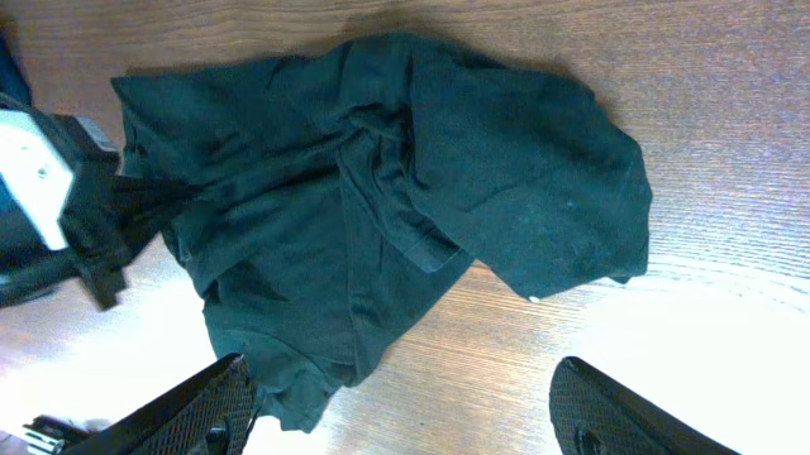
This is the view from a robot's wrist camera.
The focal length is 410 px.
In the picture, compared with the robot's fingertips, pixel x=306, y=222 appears higher.
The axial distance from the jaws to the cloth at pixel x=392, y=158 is 20.9 centimetres.
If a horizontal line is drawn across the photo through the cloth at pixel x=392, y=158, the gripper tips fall below it.
